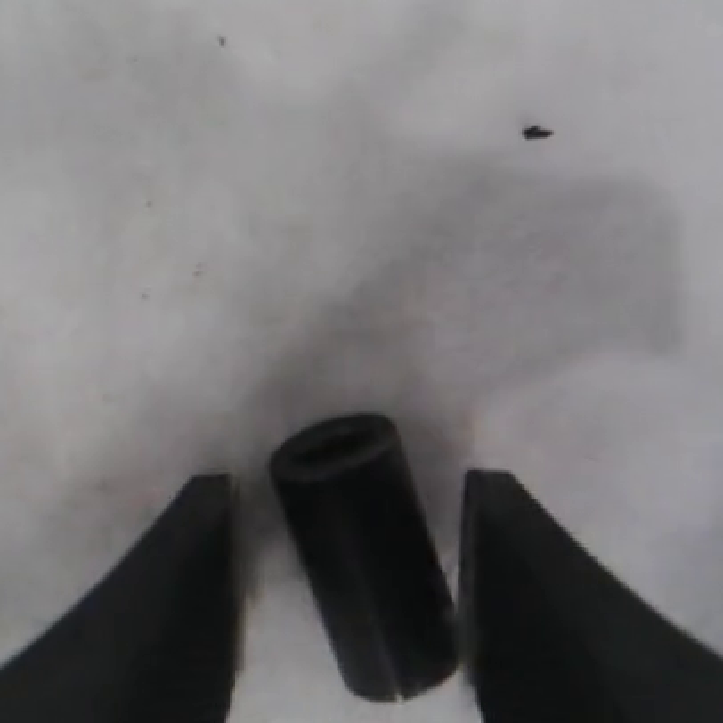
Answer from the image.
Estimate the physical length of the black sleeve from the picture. 3.8 centimeters
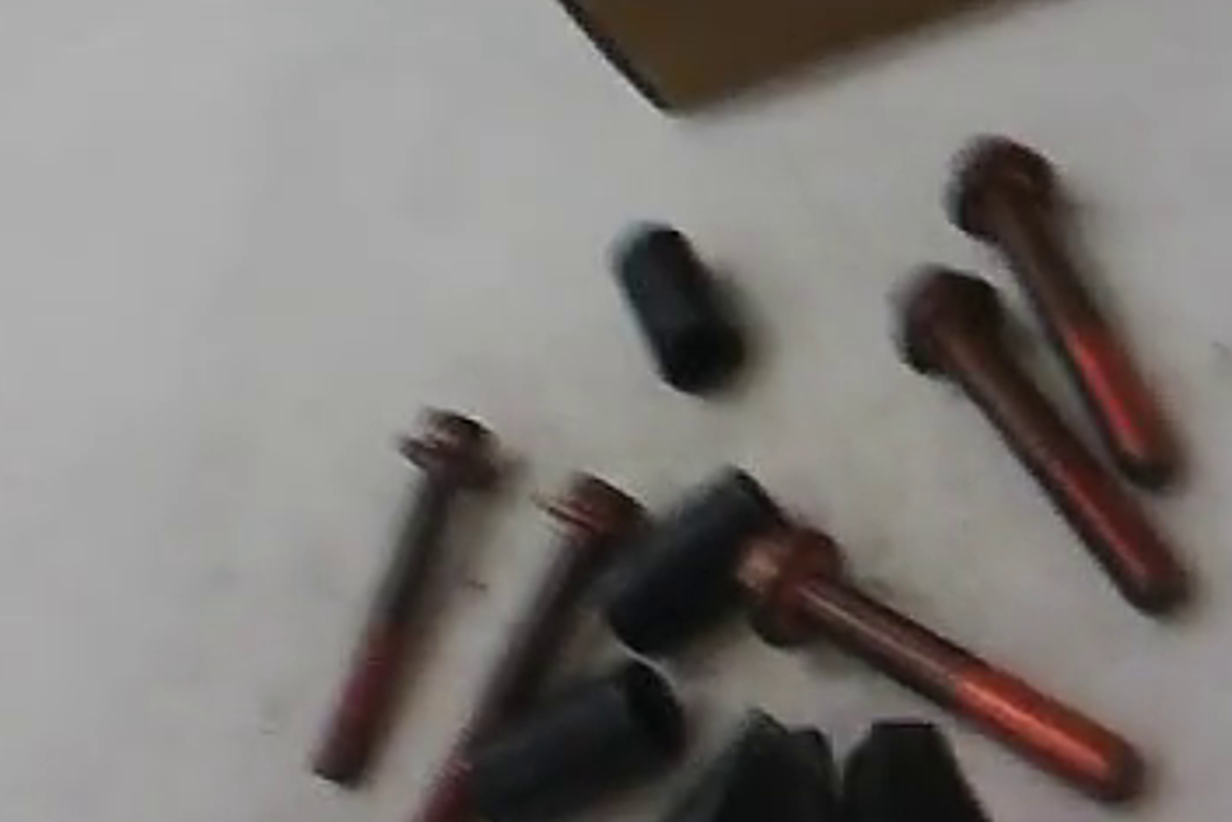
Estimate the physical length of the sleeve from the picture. 3.9 centimeters
